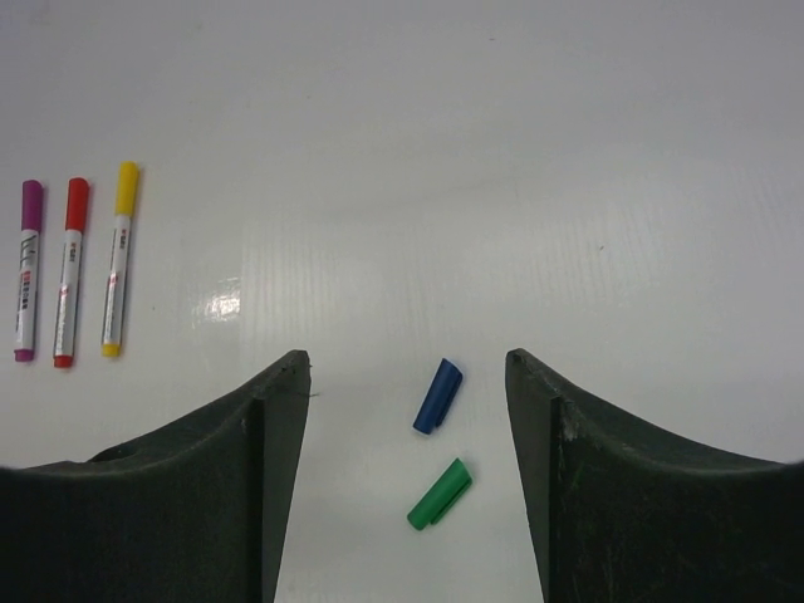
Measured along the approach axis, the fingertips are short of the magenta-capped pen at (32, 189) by 22 centimeters.
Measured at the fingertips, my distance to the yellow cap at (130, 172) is 31 centimeters.
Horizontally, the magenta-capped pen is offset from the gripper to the left.
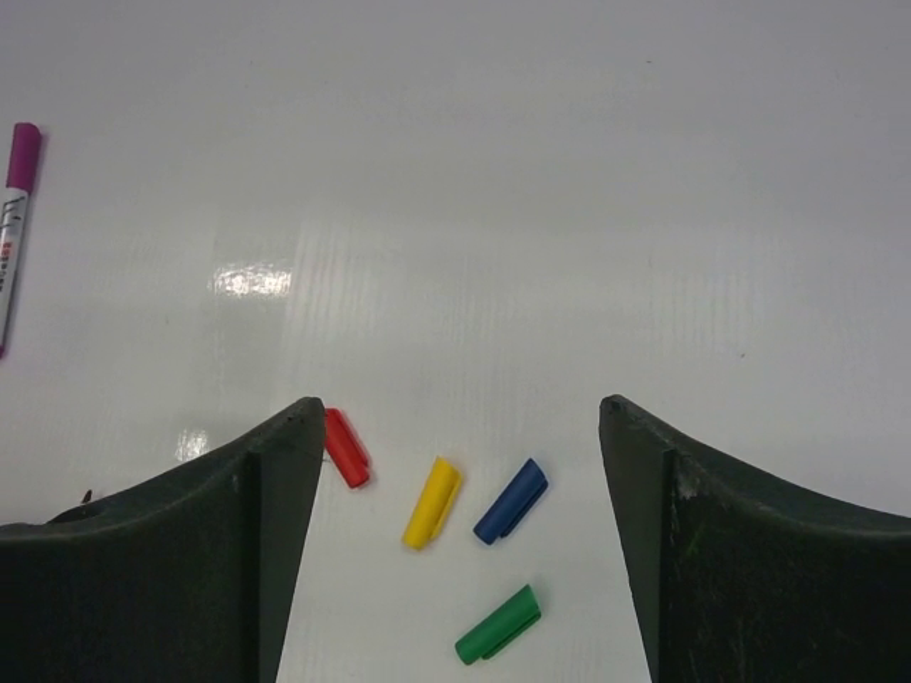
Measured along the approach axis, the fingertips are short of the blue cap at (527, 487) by 3 centimeters.
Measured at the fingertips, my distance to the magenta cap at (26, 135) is 34 centimeters.
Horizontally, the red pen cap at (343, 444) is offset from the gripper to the left.
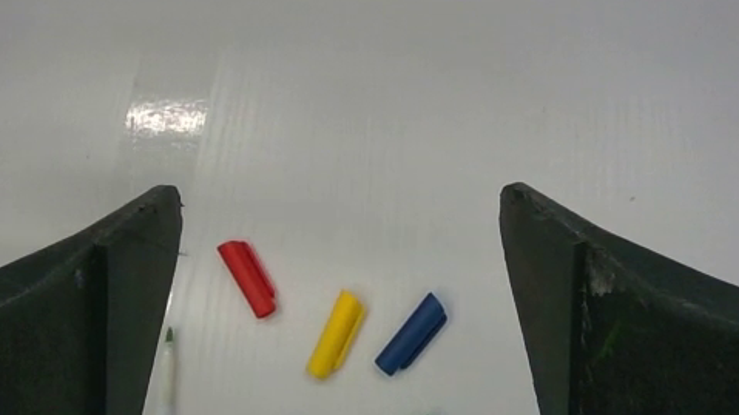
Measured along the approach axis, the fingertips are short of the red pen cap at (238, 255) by 6 centimeters.
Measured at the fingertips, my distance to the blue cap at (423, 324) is 16 centimeters.
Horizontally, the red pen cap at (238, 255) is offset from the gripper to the left.
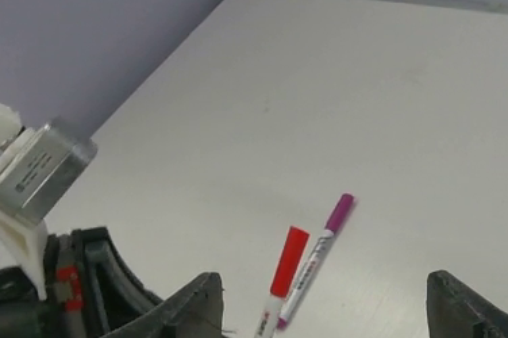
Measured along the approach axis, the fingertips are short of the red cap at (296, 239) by 10 centimeters.
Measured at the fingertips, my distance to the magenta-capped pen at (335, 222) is 34 centimeters.
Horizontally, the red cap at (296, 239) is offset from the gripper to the left.
